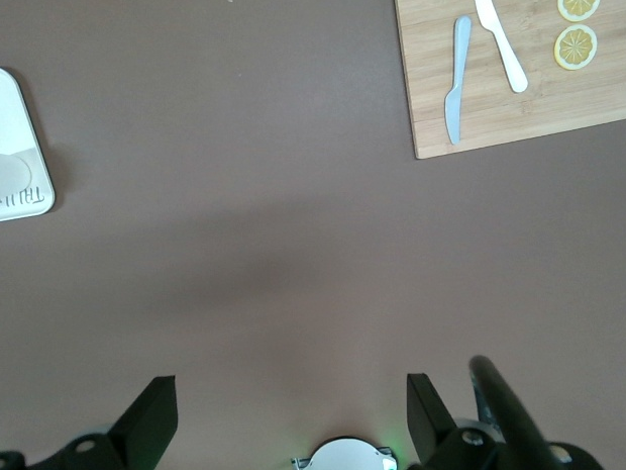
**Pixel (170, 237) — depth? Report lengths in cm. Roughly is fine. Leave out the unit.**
64

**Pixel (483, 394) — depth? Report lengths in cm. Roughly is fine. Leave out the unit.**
13

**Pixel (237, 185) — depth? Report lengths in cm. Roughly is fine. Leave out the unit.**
62

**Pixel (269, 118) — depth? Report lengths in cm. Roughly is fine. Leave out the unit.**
59

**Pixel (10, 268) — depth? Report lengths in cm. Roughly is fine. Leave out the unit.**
65

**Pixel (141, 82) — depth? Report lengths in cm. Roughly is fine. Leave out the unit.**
58

